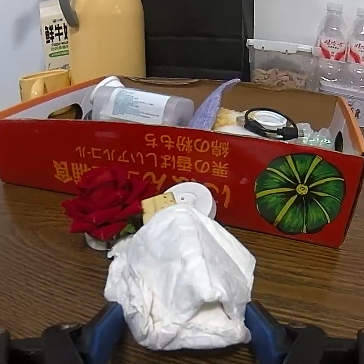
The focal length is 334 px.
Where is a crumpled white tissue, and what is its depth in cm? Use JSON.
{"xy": [183, 289], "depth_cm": 11.7}
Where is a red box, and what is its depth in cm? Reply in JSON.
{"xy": [175, 173], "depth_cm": 22.8}
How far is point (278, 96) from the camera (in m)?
0.374
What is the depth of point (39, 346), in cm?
8.9
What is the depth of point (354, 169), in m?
0.180
